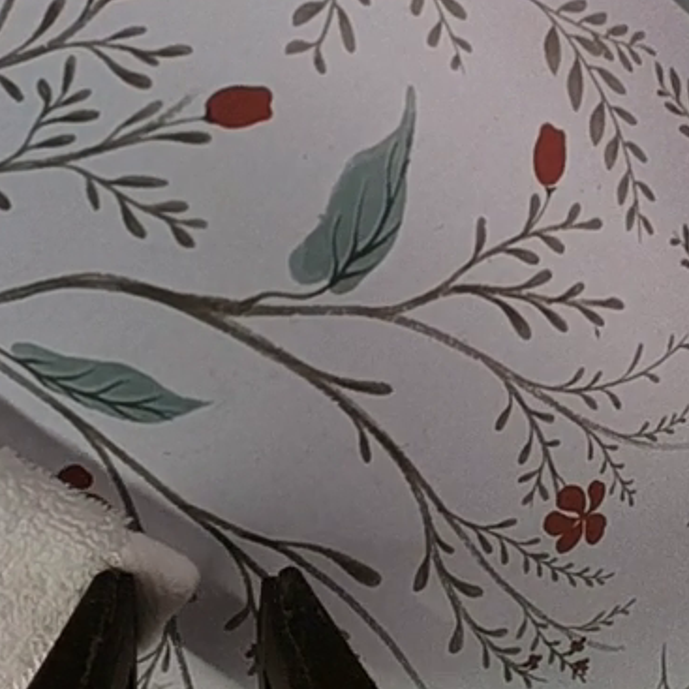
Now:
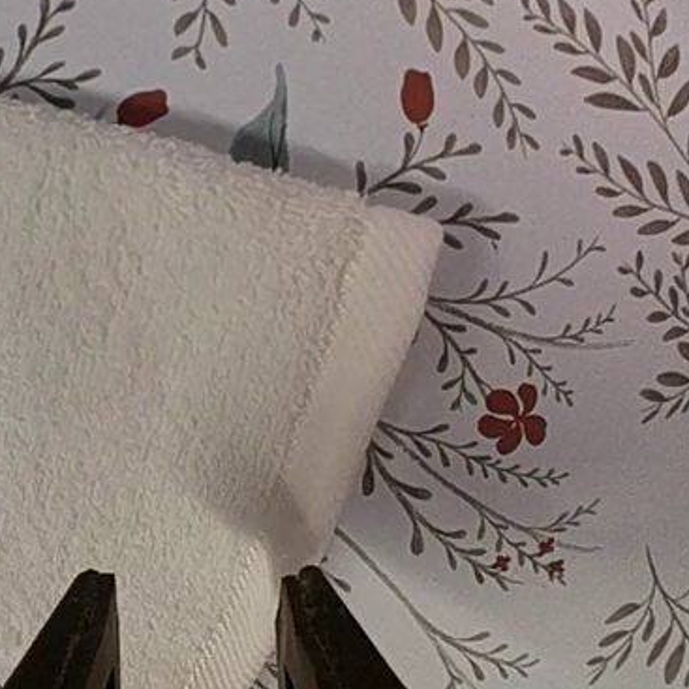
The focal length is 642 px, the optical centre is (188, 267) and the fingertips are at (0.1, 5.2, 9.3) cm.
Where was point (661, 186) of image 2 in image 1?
out of view
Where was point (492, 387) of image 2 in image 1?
[566, 482]
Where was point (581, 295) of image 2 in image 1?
[663, 393]
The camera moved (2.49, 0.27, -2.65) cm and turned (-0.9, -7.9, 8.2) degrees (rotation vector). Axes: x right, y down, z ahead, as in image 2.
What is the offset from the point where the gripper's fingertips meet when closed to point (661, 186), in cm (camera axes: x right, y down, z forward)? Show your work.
Same point in image 1: out of view, so can't triangulate
Depth by eye ≈ 10.0 cm
Right of the camera ≈ 9.1 cm
Down from the camera ≈ -1.6 cm
From the fingertips = (right, down, depth) - fingertips = (9.1, -1.6, 10.0) - (0.1, 5.2, 9.3) = (9.0, -6.8, 0.7) cm
Between the fingers? no
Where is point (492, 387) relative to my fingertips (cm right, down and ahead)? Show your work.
Same point in image 1: (566, 482)
Lens distortion: too large to triangulate
Depth by eye ≈ 11.0 cm
Right of the camera ≈ 5.7 cm
Down from the camera ≈ 2.3 cm
From the fingertips = (right, down, depth) - fingertips = (5.7, 2.3, 11.0) - (0.1, 5.2, 9.3) = (5.6, -2.9, 1.7) cm
Between the fingers? no
